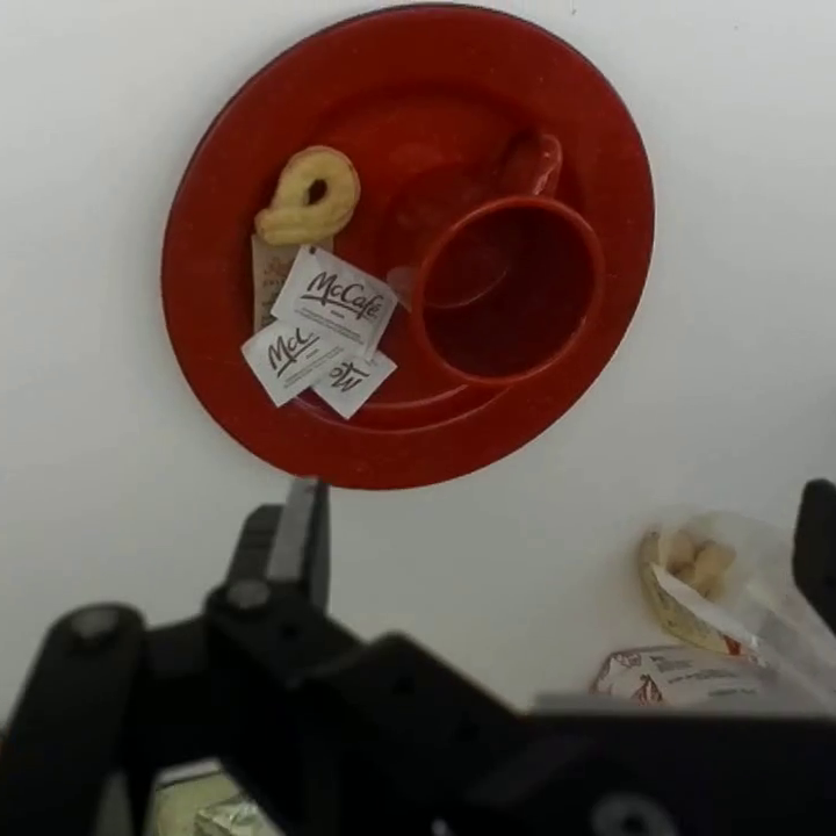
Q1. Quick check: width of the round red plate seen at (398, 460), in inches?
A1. 10.5 in

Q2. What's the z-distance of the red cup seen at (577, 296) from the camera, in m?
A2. 0.407 m

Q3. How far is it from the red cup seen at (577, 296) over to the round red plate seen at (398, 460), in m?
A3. 0.157 m

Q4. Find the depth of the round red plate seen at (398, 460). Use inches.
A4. 20.0 in

